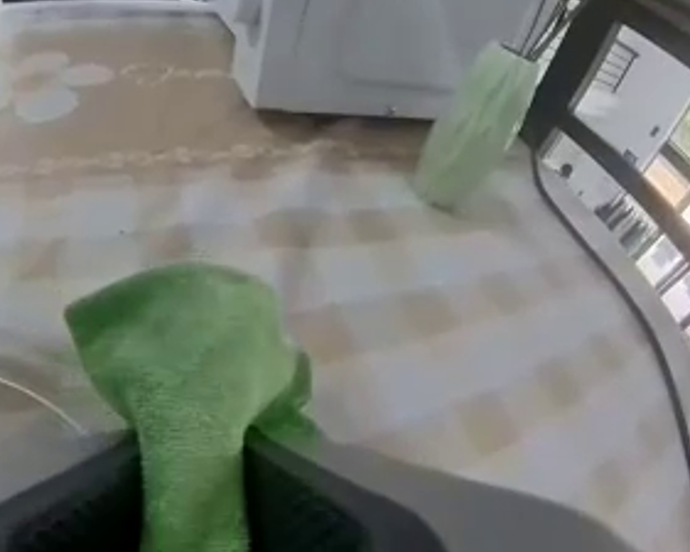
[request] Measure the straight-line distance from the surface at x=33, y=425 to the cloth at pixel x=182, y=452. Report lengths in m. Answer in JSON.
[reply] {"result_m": 0.084}
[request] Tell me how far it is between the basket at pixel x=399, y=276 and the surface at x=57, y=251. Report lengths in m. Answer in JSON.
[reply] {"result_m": null}
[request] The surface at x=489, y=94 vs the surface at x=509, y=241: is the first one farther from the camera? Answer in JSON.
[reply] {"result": false}
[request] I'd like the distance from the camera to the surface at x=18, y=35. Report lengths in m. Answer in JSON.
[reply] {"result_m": 0.302}
